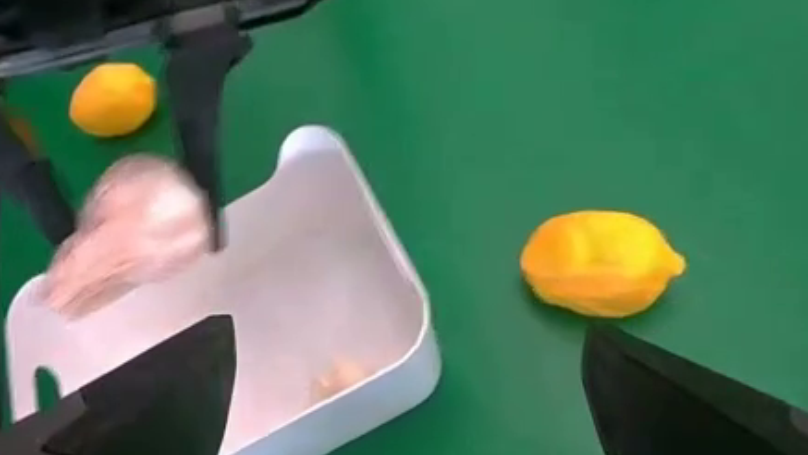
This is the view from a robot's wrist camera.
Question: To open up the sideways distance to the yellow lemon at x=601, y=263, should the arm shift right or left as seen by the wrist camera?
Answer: left

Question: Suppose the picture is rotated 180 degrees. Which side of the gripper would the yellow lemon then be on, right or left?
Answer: left

